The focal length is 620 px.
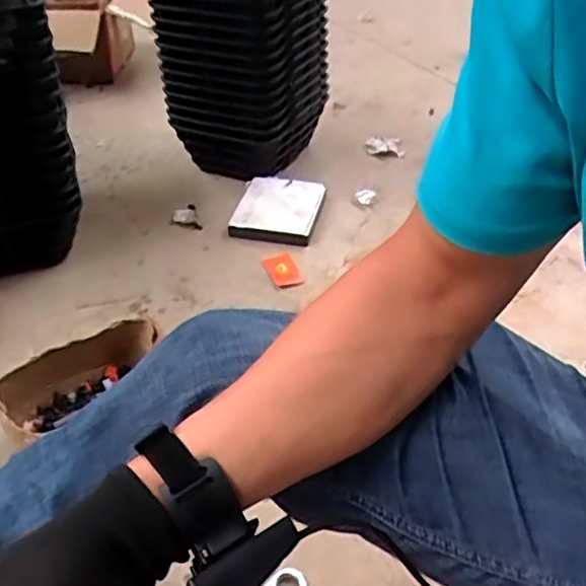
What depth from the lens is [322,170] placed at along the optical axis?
1.39 meters

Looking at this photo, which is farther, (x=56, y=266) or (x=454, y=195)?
(x=56, y=266)

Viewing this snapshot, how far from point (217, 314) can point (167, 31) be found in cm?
92.5

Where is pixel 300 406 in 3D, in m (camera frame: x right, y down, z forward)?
(0.004, 0.066, 0.360)

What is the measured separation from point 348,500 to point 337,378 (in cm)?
11.6

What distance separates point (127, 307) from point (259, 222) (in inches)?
11.82

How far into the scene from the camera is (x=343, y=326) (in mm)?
370

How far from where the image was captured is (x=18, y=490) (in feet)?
1.65

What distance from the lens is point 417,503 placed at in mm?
407

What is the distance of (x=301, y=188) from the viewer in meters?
1.28

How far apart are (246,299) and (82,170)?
0.57 m

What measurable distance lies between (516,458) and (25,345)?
2.554 feet

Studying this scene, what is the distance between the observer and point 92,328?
989 millimetres

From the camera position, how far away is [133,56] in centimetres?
199.0

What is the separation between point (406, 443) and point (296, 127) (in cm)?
102.7

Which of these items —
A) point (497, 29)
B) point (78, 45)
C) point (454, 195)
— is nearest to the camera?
point (497, 29)

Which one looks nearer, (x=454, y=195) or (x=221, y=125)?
(x=454, y=195)

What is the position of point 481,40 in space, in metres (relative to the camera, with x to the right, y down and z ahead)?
(0.089, -0.120, 0.294)

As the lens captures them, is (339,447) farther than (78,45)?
No

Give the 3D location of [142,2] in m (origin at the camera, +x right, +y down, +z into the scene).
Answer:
(-0.490, -0.945, 2.017)

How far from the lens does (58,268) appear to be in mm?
1080

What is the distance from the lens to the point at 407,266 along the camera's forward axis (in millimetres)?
379

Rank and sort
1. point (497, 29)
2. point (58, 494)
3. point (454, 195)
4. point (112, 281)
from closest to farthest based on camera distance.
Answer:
point (497, 29) < point (454, 195) < point (58, 494) < point (112, 281)
